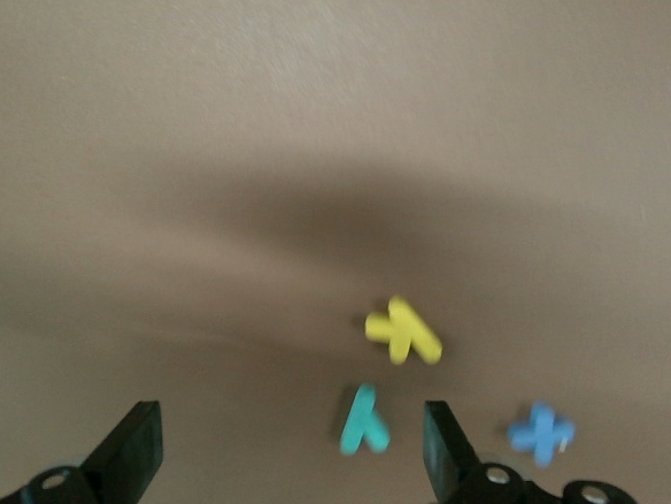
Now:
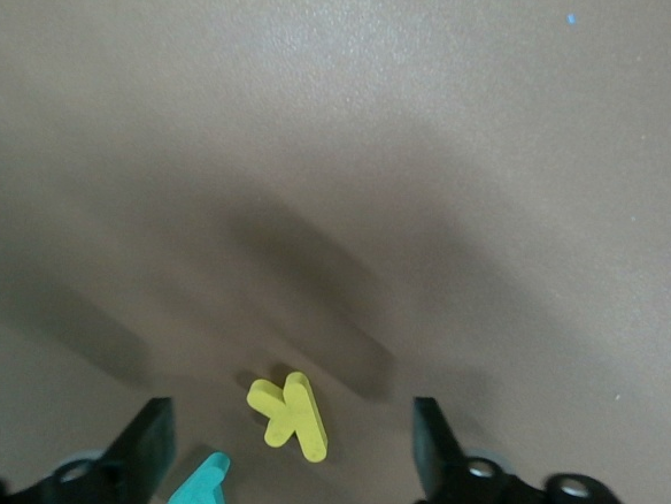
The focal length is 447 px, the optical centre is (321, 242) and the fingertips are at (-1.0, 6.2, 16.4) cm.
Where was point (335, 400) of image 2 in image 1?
[431, 305]
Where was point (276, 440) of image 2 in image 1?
[400, 354]
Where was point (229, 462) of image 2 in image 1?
[373, 388]
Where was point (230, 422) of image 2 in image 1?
[362, 358]
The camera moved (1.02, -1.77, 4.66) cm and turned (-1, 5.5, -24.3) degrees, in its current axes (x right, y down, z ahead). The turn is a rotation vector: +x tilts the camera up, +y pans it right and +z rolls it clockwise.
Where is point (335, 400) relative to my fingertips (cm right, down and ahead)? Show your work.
Same point in image 1: (431, 305)
Lens distortion: small
Corrected for the turn = (431, 305) rotated by (1, -5.5, 24.3) degrees = (354, 326)
Shift in y = 326 − 400 = -74 px
Pixels from centre = 326 − 242 = 84 px
Depth = (focal length × move down − pixels from centre × move ahead) ÷ shift = (447 × (-1.77) − 84 × 4.66) ÷ (-74) = (-791.19 − 391.44) ÷ (-74) = -1182.63 ÷ (-74) = 16.0 cm
Right of the camera = (x − centre x) × depth ÷ focal length = (335 − 321) × 16.0 ÷ 447 = 0.5 cm
Down from the camera = (y − centre y) × depth ÷ focal length = (400 − 242) × 16.0 ÷ 447 = 5.7 cm
Offset = (right, down, depth) − fingertips = (0.5, 5.7, 16.0) − (-1.0, 6.2, 16.4) = (1.5, -0.5, -0.4) cm
Would the fingertips close on that exact spot? yes
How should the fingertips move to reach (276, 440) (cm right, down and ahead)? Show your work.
Same point in image 1: (400, 354)
Lens distortion: small
Corrected for the turn = (400, 354) rotated by (1, -5.5, 24.3) degrees = (307, 359)
Shift in y = 359 − 440 = -81 px
Pixels from centre = 359 − 242 = 117 px
Depth = (focal length × move down − pixels from centre × move ahead) ÷ shift = (447 × (-1.77) − 117 × 4.66) ÷ (-81) = (-791.19 − 545.22) ÷ (-81) = -1336.41 ÷ (-81) = 16.5 cm
Right of the camera = (x − centre x) × depth ÷ focal length = (276 − 321) × 16.5 ÷ 447 = -1.7 cm
Down from the camera = (y − centre y) × depth ÷ focal length = (440 − 242) × 16.5 ÷ 447 = 7.3 cm
Offset = (right, down, depth) − fingertips = (-1.7, 7.3, 16.5) − (-1.0, 6.2, 16.4) = (-0.7, 1.1, 0.1) cm
Would the fingertips close on that exact spot? maybe
